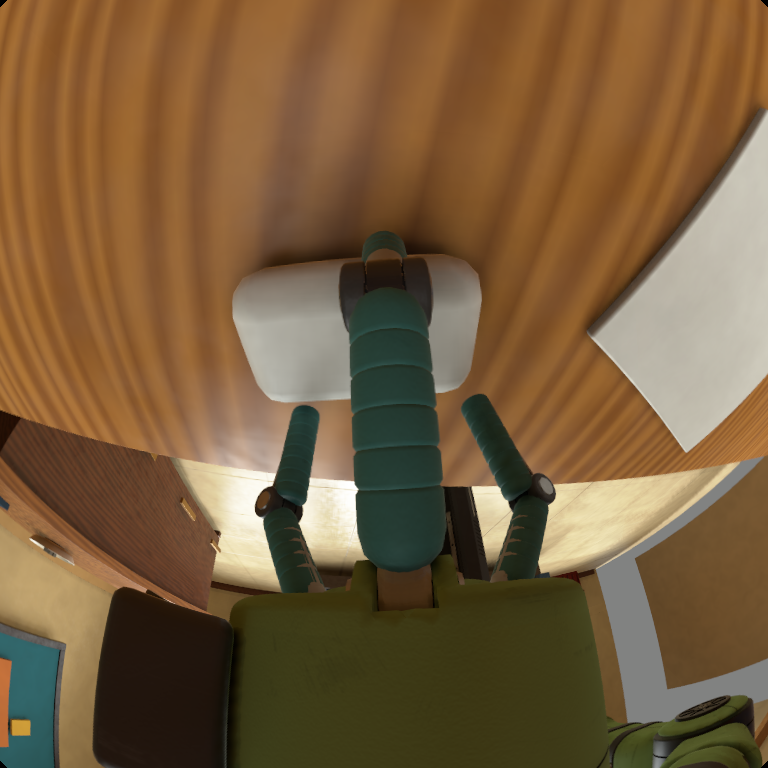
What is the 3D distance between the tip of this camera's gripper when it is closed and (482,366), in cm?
6.2

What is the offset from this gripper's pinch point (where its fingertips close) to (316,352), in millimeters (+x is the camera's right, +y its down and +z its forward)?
(-30, -7, -12)

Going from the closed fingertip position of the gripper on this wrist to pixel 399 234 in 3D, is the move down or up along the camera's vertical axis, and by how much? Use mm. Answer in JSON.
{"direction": "up", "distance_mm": 55}

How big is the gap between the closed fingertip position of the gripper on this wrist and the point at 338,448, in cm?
10.0

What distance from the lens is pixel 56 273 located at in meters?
0.108

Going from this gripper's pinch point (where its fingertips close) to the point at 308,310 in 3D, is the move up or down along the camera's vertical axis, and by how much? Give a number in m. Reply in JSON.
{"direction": "up", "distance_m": 0.021}

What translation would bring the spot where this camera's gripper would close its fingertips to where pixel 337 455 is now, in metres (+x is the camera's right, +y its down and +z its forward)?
(-0.036, 0.054, 0.086)

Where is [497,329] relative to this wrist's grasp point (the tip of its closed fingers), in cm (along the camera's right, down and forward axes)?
(5.3, -2.2, 2.1)

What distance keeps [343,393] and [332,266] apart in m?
0.054

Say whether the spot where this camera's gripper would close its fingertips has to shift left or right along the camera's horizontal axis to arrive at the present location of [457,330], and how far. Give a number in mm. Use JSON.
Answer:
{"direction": "right", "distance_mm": 23}

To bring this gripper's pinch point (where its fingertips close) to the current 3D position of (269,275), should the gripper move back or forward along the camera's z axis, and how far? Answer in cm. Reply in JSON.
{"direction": "back", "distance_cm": 2.4}

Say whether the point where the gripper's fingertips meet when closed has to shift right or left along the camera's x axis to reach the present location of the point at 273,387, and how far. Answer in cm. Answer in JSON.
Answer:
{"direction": "left", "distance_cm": 5.1}

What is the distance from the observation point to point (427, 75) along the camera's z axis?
77 mm

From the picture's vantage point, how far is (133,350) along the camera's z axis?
150 mm

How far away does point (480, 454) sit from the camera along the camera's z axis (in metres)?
0.226

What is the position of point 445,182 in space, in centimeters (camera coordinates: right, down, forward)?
(2.4, -7.7, 10.6)

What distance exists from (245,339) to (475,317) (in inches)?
3.51

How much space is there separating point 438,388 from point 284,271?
0.079 m

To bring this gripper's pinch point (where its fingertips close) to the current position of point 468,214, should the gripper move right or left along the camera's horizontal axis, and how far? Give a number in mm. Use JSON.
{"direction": "right", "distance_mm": 30}

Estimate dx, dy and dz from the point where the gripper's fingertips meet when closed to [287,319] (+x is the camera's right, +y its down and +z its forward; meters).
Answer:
(-0.038, -0.018, -0.023)
